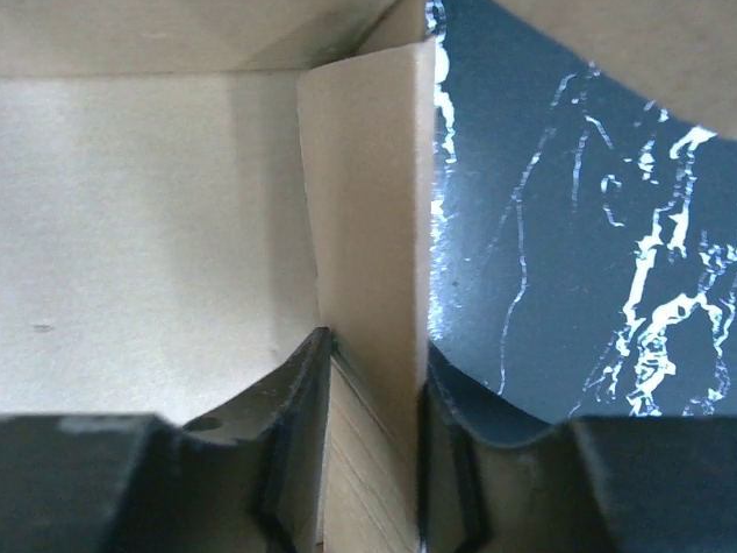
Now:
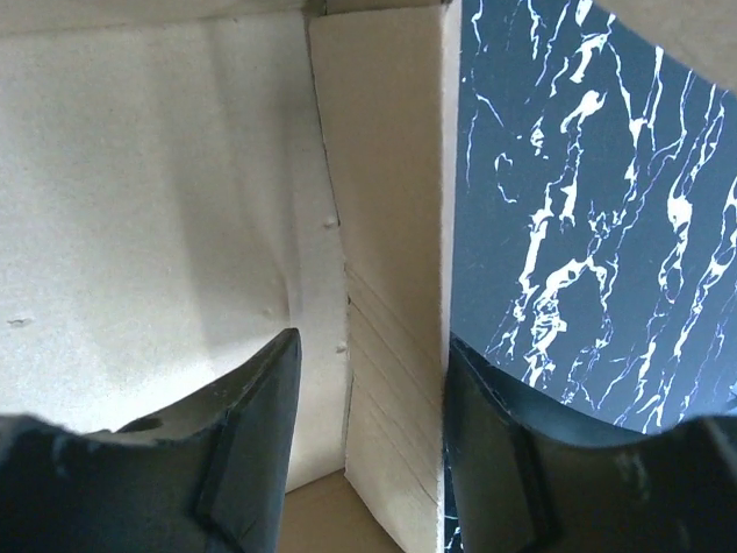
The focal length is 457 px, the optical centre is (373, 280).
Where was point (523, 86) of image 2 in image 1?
[633, 110]
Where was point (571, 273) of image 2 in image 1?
[681, 308]
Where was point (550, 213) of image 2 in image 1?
[659, 241]
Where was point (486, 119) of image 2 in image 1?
[595, 140]
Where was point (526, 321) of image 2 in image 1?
[629, 357]
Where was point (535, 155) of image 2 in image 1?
[643, 179]
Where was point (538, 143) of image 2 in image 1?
[648, 168]
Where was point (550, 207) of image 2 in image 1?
[659, 235]
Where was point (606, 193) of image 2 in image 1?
[720, 225]
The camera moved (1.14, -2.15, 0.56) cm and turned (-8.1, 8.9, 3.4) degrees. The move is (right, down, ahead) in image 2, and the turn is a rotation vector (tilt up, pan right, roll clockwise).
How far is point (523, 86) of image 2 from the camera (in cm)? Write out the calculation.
Same point in image 1: (633, 110)
Lens distortion: small
Corrected for the turn = (633, 110) rotated by (8.1, -8.9, -3.4) degrees = (547, 34)
Shift in y = 34 - 86 = -52 px
Pixels from centre = 34 - 280 = -246 px
Depth = (focal length · move down - pixels from centre · move ahead) / shift = (457 · (-2.15) - (-246) · 0.56) / (-52) = (-982.55 - (-137.76)) / (-52) = -844.79 / (-52) = 16.2 cm
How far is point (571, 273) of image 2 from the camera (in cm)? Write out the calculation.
Same point in image 1: (681, 308)
Lens distortion: small
Corrected for the turn = (681, 308) rotated by (8.1, -8.9, -3.4) degrees = (587, 229)
Shift in y = 229 - 273 = -44 px
Pixels from centre = 229 - 280 = -51 px
Depth = (focal length · move down - pixels from centre · move ahead) / shift = (457 · (-2.15) - (-51) · 0.56) / (-44) = (-982.55 - (-28.56)) / (-44) = -953.99 / (-44) = 21.7 cm
